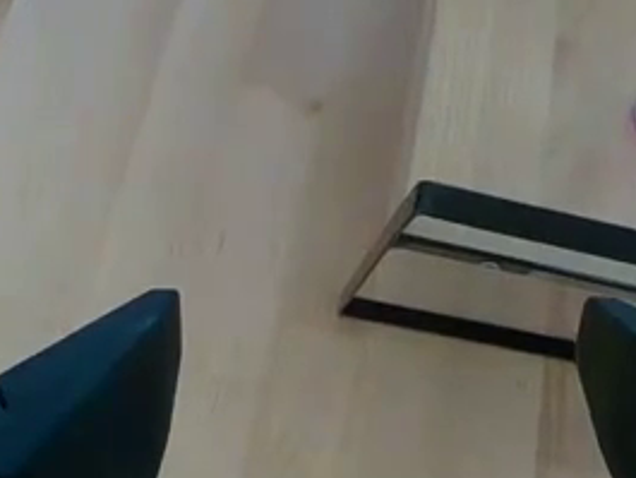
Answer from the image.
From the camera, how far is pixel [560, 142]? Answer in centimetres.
28.4
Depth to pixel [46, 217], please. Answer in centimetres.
40.4
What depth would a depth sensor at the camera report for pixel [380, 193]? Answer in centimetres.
43.0
